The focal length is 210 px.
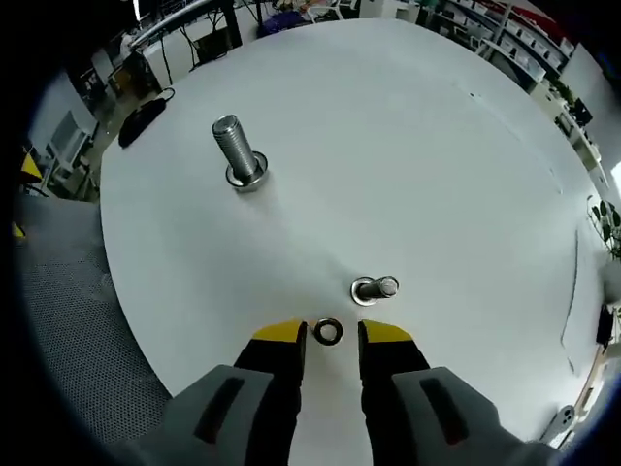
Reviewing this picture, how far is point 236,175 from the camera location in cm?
14.8

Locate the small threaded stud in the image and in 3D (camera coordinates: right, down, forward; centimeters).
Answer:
(375, 288), at (2.4, 2.6, 8.9)

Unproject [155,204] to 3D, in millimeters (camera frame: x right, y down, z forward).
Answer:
(-178, -30, 164)

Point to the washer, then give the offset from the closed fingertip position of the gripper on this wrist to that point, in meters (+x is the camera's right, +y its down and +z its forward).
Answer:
[328,331], offset (-0.007, 0.012, 0.000)

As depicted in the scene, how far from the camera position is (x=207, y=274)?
141 mm

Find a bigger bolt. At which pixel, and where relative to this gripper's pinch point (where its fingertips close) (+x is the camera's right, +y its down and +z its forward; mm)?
(239, 153), offset (-69, -109, -2)

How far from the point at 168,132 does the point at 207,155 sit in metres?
0.117

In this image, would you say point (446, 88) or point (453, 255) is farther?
point (446, 88)

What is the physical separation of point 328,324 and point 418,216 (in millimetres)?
110

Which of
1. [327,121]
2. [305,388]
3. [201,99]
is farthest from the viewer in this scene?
[201,99]

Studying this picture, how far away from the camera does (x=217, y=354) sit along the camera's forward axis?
12.0 cm

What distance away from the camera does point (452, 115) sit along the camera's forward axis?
20.7 cm

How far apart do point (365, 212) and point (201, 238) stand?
0.448 ft

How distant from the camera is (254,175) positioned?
0.488ft

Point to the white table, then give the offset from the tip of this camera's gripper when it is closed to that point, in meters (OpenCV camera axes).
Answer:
(437, 165), offset (0.103, -0.122, 0.046)

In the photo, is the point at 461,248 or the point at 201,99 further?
the point at 201,99

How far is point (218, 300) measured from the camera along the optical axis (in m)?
0.134

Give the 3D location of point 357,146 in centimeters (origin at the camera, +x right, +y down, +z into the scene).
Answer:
(3.3, -8.1, 18.0)

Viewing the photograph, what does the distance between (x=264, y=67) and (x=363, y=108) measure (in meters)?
0.199

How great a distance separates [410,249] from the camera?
14.7 cm

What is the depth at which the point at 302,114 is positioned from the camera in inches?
7.75
